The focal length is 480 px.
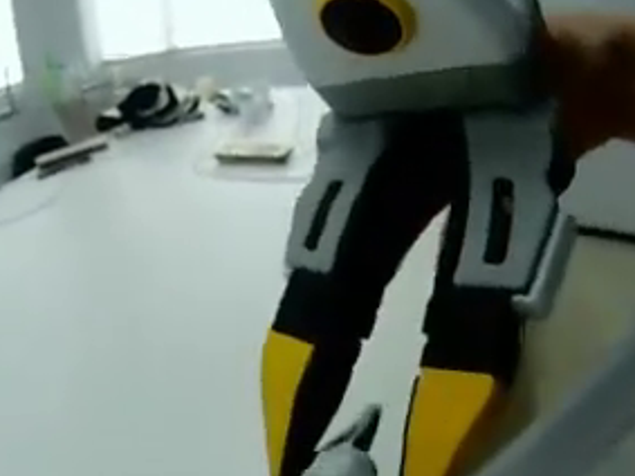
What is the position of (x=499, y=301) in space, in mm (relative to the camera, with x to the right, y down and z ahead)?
(48, 16, 117)

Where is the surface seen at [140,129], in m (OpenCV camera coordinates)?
(-0.562, -0.364, 1.428)

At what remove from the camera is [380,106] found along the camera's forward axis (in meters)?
0.16

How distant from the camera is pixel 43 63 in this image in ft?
7.94

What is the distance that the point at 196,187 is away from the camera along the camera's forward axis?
3.011 ft

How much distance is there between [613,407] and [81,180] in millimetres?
1150

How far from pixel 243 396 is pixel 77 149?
1.10 meters

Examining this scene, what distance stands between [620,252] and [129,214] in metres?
2.26

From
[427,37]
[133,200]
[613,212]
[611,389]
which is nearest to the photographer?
[427,37]

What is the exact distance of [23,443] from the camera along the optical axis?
0.37 m

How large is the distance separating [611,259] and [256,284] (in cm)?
209.0

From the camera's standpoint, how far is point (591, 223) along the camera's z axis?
2.19m

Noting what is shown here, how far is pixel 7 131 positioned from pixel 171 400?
4.565 ft

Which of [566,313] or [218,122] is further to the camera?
[566,313]

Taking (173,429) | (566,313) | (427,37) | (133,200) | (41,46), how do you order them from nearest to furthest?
(427,37) < (173,429) < (133,200) < (566,313) < (41,46)

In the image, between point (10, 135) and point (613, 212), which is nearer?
point (10, 135)

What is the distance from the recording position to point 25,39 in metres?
2.36

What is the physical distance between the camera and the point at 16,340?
0.52 meters

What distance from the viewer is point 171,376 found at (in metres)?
0.45

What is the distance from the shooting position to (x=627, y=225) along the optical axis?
6.968 feet

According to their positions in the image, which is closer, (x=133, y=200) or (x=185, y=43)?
(x=133, y=200)

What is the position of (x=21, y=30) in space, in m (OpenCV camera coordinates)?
(-1.810, -1.376, 2.344)

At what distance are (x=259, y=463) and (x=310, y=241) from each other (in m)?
0.27
